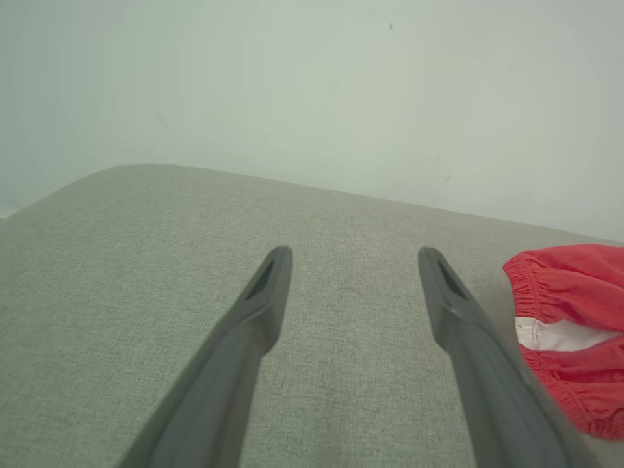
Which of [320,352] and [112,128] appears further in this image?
[112,128]

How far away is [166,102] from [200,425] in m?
0.69

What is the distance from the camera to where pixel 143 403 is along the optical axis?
18.6 centimetres

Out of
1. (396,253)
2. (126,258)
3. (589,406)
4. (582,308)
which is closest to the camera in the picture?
(589,406)

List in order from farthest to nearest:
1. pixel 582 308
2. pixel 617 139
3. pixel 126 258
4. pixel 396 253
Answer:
pixel 617 139
pixel 396 253
pixel 126 258
pixel 582 308

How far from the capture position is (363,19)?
1.750ft

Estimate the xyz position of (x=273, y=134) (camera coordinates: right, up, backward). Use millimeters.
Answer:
(-75, 196, -637)

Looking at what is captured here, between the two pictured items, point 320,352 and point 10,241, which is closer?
point 320,352

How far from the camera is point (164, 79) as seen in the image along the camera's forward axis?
60.8cm

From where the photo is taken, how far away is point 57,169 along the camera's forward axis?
0.71 meters

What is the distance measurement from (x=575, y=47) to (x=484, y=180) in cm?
27.5

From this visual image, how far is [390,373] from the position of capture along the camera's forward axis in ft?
0.69

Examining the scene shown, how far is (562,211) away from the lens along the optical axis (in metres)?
0.65

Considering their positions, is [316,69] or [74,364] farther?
[316,69]

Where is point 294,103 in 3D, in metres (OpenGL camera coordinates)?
(-0.033, 0.246, -0.606)

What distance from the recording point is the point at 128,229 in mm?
328

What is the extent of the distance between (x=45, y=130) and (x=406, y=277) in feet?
2.54

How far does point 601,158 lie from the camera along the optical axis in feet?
1.93

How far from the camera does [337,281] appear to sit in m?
0.28

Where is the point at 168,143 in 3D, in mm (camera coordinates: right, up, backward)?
(-287, 182, -662)

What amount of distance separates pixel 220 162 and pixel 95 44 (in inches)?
11.33

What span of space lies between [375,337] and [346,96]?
19.32 inches

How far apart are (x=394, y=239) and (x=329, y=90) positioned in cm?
36.4
